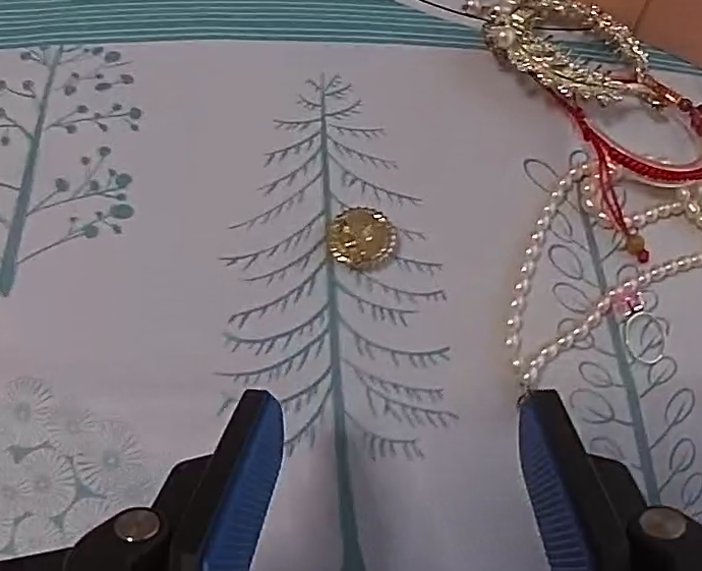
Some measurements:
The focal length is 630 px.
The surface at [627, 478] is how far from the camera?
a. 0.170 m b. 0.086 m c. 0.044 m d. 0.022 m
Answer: b.
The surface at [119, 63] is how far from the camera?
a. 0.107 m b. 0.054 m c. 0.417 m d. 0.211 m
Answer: d.
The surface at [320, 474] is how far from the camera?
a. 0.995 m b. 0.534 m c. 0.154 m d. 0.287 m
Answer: c.
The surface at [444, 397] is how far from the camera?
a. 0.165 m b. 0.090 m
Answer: a.
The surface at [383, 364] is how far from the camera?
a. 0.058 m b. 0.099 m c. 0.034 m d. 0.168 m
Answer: d.
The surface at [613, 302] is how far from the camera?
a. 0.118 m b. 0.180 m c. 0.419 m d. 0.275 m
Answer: b.
